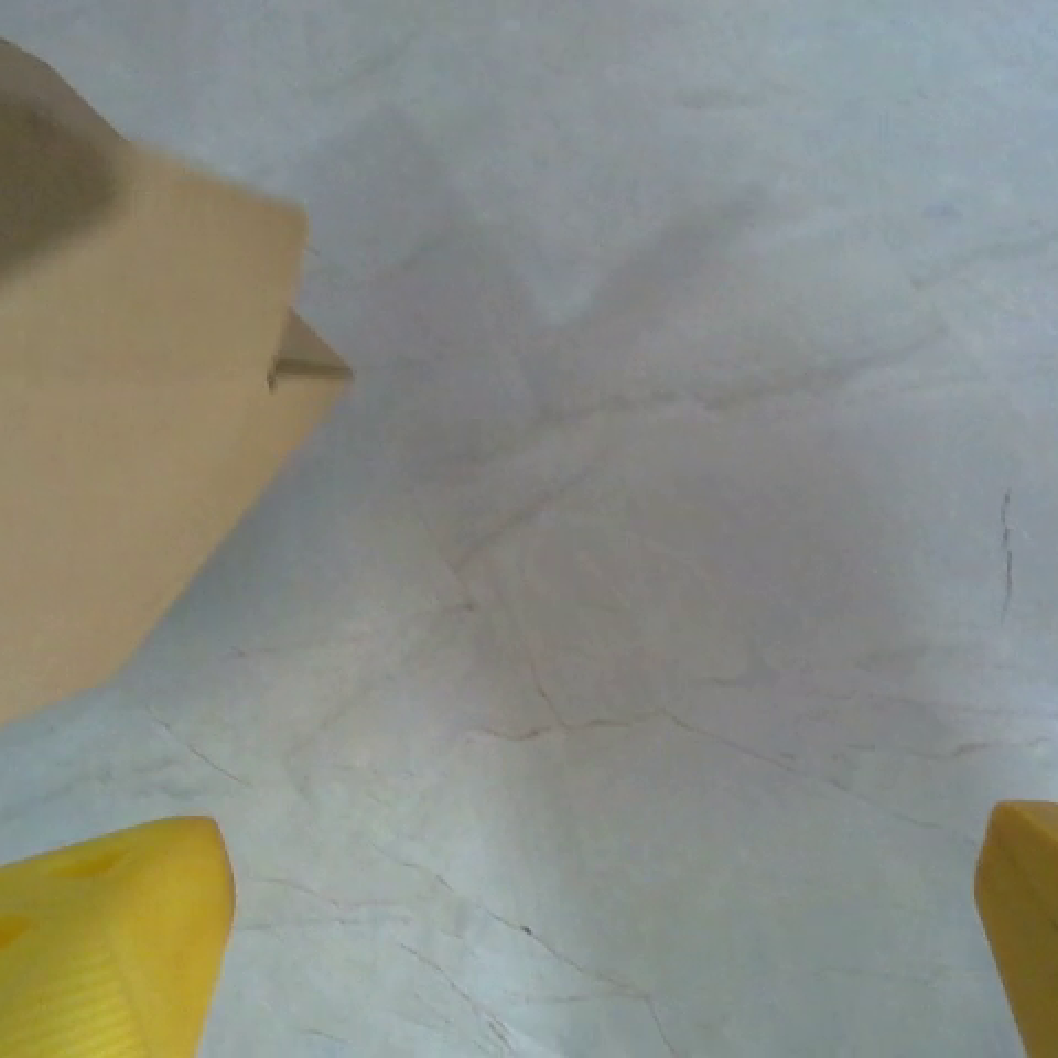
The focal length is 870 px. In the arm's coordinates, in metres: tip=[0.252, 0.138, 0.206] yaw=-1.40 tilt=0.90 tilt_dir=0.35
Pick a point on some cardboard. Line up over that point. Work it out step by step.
Cardboard: at (93, 296)
Where the gripper would land: (741, 894)
Offset right in the image ≈ -0.090 m
Offset up in the image ≈ 0.096 m
Image right, in the arm's axes = (cos(yaw), sin(yaw)) = (cos(-1.40), sin(-1.40)) = (0.170, -0.985)
Image up, in the arm's axes = (-sin(yaw), cos(yaw)) = (0.985, 0.170)
Move = offset right × image right + offset up × image up = -0.090 × (0.170, -0.985) + 0.096 × (0.985, 0.170) = (0.079, 0.105) m
Goal = tip + move = (0.252, 0.138) + (0.079, 0.105) = (0.331, 0.243) m
Distance to move = √(0.079² + 0.105²) = 0.131 m
Lined up to begin with (within 0.02 m)? 0.131 ≥ 0.02, so no
